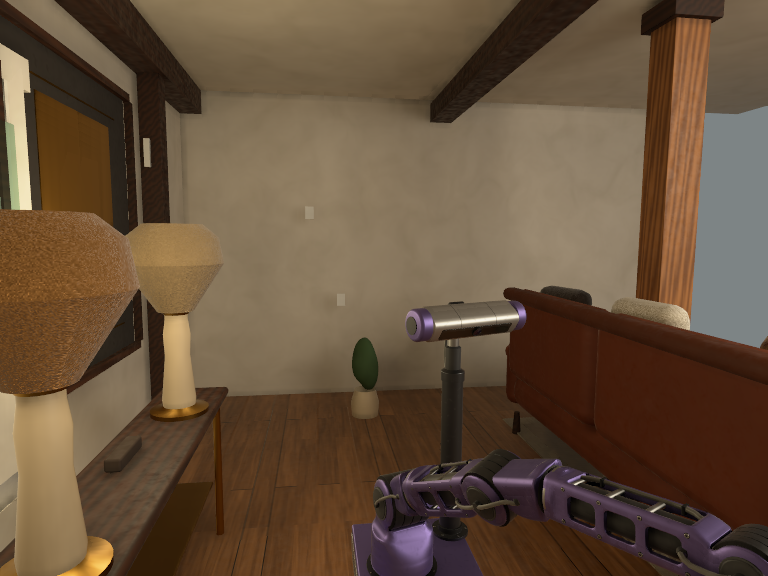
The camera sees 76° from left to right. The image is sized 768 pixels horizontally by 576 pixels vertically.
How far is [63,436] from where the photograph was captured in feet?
3.828

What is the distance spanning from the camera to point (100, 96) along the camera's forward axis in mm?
2813

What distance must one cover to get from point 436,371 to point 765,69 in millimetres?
3919

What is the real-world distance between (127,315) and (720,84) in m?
5.249

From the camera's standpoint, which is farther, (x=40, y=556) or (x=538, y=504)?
(x=40, y=556)

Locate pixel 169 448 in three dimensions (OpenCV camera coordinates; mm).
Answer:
(-844, 631, 1949)

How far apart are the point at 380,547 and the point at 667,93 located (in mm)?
2967

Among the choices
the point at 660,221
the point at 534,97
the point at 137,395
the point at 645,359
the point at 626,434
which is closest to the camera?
the point at 645,359

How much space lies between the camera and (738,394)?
1.809m

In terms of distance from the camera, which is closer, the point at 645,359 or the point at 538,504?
the point at 538,504

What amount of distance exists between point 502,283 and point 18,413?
4697mm

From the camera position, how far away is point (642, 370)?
2341mm

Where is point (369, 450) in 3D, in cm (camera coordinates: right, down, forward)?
(-11.1, 124.1, 378.6)

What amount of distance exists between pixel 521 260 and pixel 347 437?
8.733 feet

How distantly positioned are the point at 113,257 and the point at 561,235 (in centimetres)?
495.9

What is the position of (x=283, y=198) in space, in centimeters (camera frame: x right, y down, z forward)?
(-99.7, -88.8, 491.5)

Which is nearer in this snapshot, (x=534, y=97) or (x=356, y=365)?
(x=356, y=365)

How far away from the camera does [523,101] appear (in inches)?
198.89

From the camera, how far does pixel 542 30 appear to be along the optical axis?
9.119ft

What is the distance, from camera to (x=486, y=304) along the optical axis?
114.6cm

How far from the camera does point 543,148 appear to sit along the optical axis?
5.223 meters

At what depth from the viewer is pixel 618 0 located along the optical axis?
2.887 meters

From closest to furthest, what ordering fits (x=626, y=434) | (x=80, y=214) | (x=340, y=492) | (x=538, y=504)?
(x=538, y=504) → (x=80, y=214) → (x=626, y=434) → (x=340, y=492)
